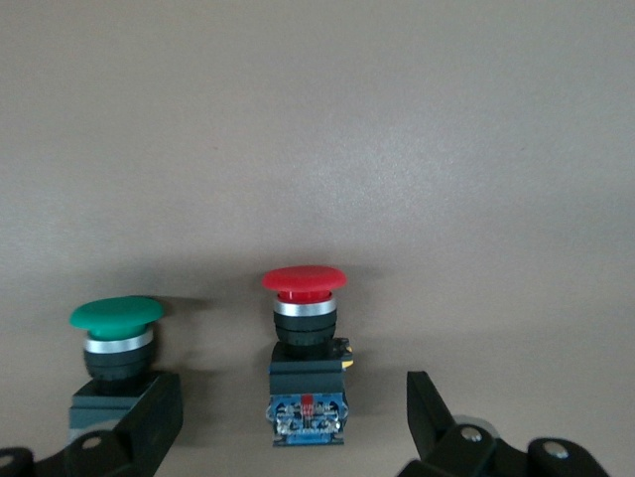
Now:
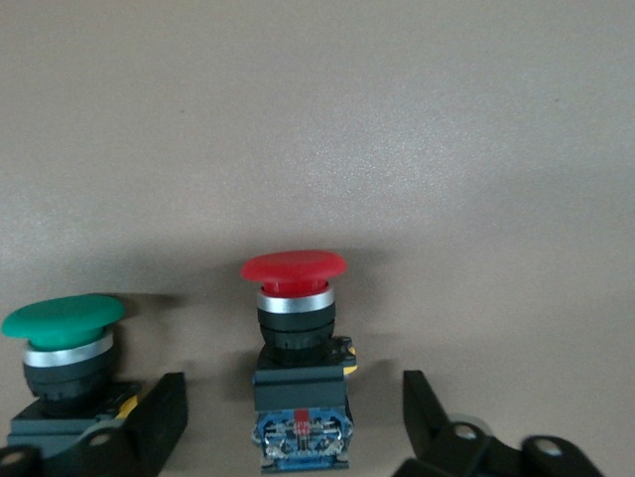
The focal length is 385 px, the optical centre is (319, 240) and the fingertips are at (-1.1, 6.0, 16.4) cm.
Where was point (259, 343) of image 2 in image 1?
[274, 340]
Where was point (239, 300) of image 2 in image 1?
[259, 304]
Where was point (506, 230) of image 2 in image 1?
[479, 253]
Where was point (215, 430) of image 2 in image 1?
[235, 411]
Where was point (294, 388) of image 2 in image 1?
[302, 377]
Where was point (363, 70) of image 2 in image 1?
[365, 117]
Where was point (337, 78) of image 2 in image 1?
[343, 124]
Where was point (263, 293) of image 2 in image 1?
[279, 300]
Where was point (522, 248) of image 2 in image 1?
[492, 269]
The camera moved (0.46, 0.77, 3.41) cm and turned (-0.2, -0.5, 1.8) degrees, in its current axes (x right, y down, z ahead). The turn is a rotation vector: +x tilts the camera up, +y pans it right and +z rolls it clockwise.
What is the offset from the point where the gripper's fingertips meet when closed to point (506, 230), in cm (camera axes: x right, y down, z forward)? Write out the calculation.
Same point in image 1: (479, 253)
Lens distortion: small
With the camera's turn undone = (479, 253) rotated by (0.2, 0.5, -1.8) degrees = (483, 247)
Parallax in x = 483 - 506 = -23 px
Pixels from centre = 483 - 319 = 164 px
Depth = (focal length * move right - pixels from centre * move ahead) / parallax = (385 * 0.46 - 164 * 3.41) / (-23) = (177.1 - 559.24) / (-23) = -382.14 / (-23) = 16.6 cm
Right of the camera = (x - centre x) * depth / focal length = (506 - 319) * 16.6 / 385 = 8.1 cm
Down from the camera = (y - centre y) * depth / focal length = (230 - 240) * 16.6 / 385 = -0.4 cm
From the fingertips = (right, down, depth) - fingertips = (8.1, -0.4, 16.6) - (-1.1, 6.0, 16.4) = (9.2, -6.4, 0.2) cm
Between the fingers? no
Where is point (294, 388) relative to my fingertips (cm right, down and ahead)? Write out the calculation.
Same point in image 1: (302, 377)
Lens distortion: small
With the camera's turn undone = (302, 377) rotated by (0.2, 0.5, -1.8) degrees = (310, 376)
Parallax in x = 310 - 294 = 16 px
Pixels from centre = 310 - 319 = -9 px
Depth = (focal length * move right - pixels from centre * move ahead) / parallax = (385 * 0.46 - (-9) * 3.41) / 16 = (177.1 - (-30.69)) / 16 = 207.79 / 16 = 13.0 cm
Right of the camera = (x - centre x) * depth / focal length = (294 - 319) * 13.0 / 385 = -0.8 cm
Down from the camera = (y - centre y) * depth / focal length = (388 - 240) * 13.0 / 385 = 5.0 cm
From the fingertips = (right, down, depth) - fingertips = (-0.8, 5.0, 13.0) - (-1.1, 6.0, 16.4) = (0.3, -1.0, -3.4) cm
Between the fingers? maybe
